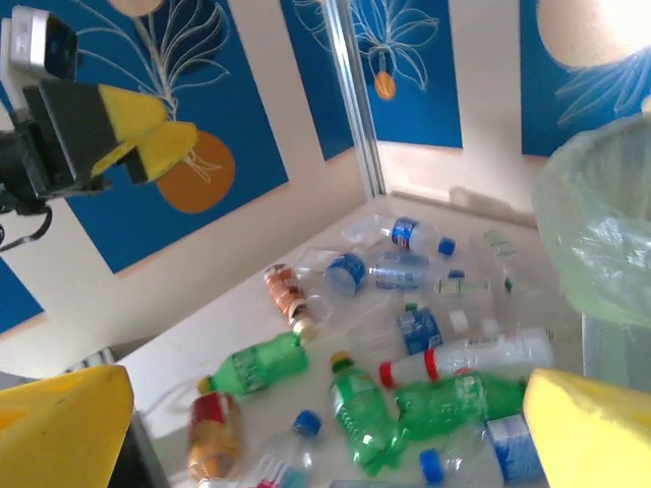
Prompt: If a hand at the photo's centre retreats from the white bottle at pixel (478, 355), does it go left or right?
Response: left

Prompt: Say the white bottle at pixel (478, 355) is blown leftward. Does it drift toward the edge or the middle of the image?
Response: the middle

